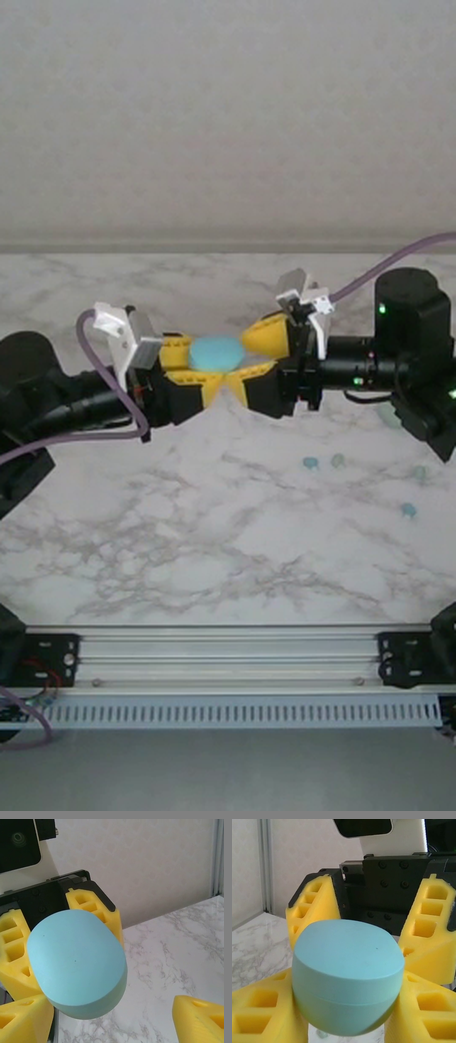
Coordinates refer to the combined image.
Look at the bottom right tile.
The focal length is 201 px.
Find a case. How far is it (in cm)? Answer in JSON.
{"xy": [348, 976], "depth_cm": 5.5}
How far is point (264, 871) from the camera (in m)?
0.823
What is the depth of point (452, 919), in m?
0.095
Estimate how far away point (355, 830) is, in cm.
13.6
